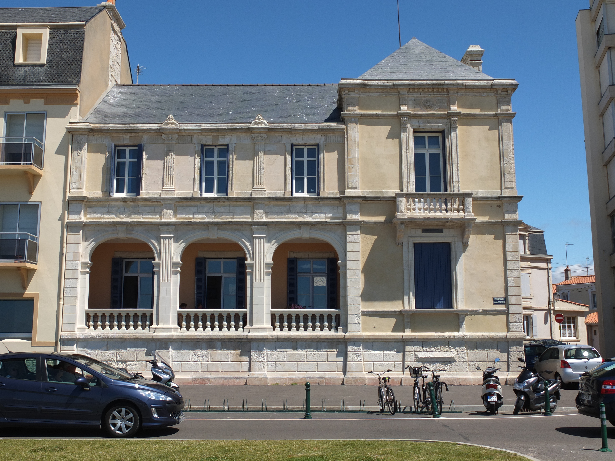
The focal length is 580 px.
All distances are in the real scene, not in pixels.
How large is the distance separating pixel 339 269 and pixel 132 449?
484 inches

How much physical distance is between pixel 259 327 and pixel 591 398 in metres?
10.9

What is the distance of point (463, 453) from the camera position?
28.6ft

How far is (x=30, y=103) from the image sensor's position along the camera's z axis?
20.4 m

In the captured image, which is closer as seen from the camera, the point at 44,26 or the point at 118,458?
the point at 118,458

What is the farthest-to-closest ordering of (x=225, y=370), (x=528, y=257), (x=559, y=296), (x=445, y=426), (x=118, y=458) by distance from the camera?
(x=559, y=296), (x=528, y=257), (x=225, y=370), (x=445, y=426), (x=118, y=458)

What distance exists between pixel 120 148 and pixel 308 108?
695 centimetres

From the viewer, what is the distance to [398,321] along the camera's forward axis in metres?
19.2

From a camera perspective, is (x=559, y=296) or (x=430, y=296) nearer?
(x=430, y=296)

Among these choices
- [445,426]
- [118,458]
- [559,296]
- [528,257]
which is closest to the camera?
[118,458]

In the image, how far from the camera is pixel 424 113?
66.0 feet

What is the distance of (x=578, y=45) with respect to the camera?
28797mm

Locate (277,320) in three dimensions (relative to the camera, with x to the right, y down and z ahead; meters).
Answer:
(-0.99, 2.95, 19.17)

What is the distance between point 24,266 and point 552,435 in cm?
1622

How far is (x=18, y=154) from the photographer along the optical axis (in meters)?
20.0

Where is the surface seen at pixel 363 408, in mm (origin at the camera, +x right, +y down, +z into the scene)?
(1370, 4341, 14148)

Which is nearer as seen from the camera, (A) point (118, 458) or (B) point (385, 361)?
(A) point (118, 458)

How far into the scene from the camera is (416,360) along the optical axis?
1894 cm

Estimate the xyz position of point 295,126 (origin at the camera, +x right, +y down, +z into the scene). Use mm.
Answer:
(-420, -3588, 20016)

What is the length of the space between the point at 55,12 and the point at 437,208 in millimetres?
17030

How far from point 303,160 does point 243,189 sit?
2335 millimetres

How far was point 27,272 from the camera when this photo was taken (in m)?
19.4

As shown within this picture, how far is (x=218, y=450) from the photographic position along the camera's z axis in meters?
8.94
